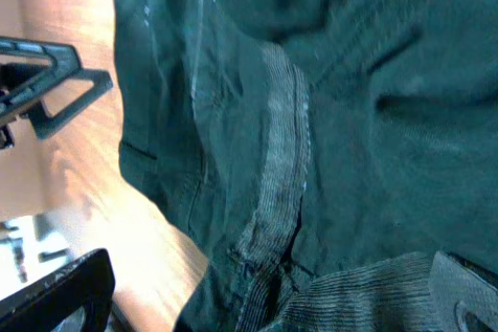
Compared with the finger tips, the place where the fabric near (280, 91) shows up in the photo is higher.
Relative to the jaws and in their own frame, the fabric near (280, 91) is 0.0 cm to the right, 2.8 cm up and 7.8 cm forward.
